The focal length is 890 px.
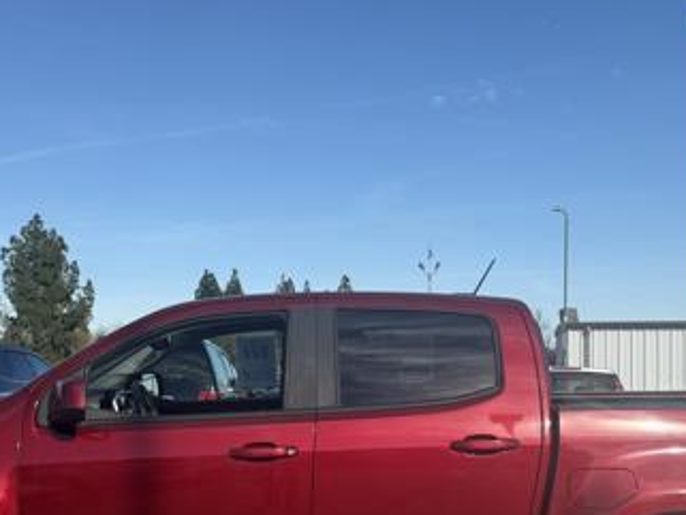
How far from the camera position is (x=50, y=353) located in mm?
45769

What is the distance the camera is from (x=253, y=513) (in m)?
3.75

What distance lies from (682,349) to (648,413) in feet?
43.7

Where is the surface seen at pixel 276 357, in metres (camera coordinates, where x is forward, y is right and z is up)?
(4.10, -0.31, -0.47)

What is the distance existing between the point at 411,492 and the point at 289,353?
2.72 ft

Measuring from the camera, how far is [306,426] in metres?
3.85

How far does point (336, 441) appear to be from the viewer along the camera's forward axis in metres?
3.81

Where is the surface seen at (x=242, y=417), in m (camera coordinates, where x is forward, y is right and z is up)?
(3.88, -0.45, -0.71)

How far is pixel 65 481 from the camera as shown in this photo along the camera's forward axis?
12.2 feet

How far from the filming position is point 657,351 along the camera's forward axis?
16.4 m

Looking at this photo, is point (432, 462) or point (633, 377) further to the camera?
point (633, 377)

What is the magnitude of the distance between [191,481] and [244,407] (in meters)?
0.45

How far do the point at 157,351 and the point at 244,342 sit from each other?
0.42 metres

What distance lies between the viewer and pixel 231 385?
4166mm

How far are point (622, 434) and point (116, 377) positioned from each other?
229 cm

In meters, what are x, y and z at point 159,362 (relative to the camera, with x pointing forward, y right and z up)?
(4.20, -0.88, -0.50)

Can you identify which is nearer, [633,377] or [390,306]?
[390,306]

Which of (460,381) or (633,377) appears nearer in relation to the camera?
(460,381)

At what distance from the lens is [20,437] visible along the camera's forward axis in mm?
3790

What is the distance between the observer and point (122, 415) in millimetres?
3889

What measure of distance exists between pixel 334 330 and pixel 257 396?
0.47 m
